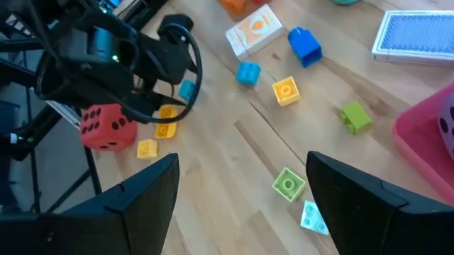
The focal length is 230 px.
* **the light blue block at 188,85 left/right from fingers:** 8.1 cm left
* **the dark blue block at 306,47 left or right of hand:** Right
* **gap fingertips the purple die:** 23.7 cm
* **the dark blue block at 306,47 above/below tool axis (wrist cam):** 4.5 cm up
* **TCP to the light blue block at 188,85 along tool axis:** 33.0 cm
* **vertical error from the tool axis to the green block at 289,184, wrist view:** 12.3 cm down
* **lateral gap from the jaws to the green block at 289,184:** 7.2 cm right
